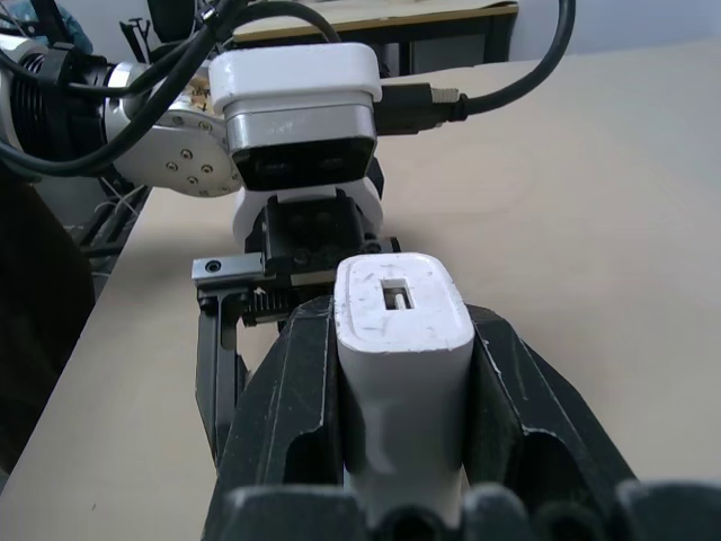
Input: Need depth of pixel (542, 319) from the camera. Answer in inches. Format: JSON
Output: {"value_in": 9.0}
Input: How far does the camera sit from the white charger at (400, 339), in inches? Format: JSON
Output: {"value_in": 2.6}
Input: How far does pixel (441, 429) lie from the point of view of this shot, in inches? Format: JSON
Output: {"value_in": 2.9}
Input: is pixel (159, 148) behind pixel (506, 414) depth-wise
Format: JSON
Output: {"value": true}
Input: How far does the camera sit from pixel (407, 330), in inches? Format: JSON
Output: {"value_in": 2.7}
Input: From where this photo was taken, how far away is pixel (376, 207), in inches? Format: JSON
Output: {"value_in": 8.3}
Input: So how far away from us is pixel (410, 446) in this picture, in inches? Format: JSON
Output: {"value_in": 2.9}
